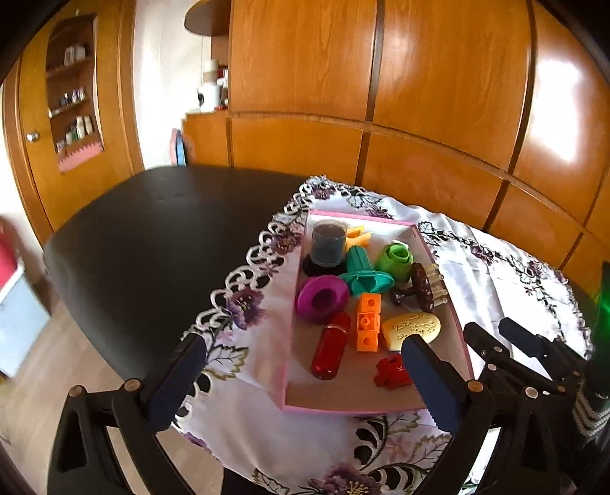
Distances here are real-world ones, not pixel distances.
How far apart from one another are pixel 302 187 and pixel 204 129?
43.6 centimetres

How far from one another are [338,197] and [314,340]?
34.2cm

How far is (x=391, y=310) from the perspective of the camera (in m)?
0.271

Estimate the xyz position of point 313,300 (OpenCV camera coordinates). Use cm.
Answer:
(1.1, 3.6, 24.6)

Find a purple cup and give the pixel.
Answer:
(322, 297)

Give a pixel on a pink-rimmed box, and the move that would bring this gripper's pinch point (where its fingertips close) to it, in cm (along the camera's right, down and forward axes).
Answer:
(457, 335), offset (17.8, 4.6, 8.9)

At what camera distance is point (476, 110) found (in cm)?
33.2

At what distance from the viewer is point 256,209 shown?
444mm

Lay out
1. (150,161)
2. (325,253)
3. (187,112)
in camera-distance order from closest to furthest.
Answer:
(325,253) < (187,112) < (150,161)

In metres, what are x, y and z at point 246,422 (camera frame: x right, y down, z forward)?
(-0.051, 0.142, 0.173)

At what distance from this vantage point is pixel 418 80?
34.8 cm

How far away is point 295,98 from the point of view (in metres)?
0.476

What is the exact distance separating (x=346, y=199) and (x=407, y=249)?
22.4 centimetres

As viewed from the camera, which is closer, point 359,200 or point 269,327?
point 269,327

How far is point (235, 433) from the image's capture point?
0.539 ft

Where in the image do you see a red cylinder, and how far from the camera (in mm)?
(330, 350), 208 mm

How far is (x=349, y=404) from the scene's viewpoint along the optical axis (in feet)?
0.617

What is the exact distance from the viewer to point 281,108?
504 mm

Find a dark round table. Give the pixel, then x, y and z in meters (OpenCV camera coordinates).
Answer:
(153, 236), at (-0.281, -0.055, 0.372)

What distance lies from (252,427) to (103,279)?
334 millimetres

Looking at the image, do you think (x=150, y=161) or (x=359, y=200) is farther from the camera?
(x=150, y=161)
